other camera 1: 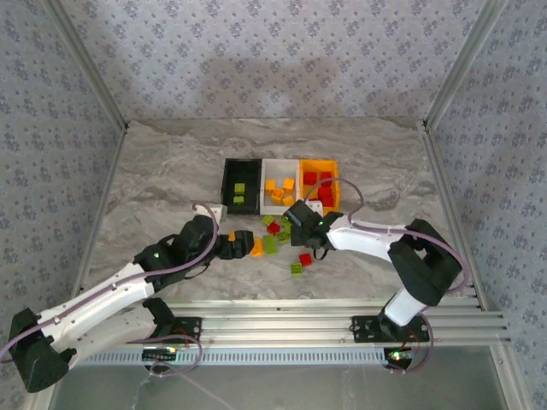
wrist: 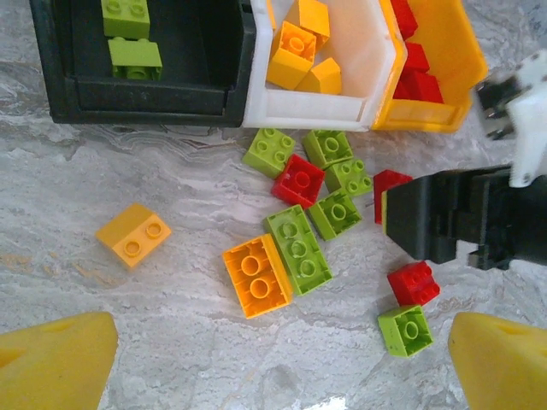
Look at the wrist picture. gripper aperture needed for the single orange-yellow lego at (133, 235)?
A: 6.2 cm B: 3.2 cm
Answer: B: 3.2 cm
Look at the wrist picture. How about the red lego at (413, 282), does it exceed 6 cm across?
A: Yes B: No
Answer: B: No
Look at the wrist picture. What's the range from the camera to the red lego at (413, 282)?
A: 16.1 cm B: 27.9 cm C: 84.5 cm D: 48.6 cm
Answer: B: 27.9 cm
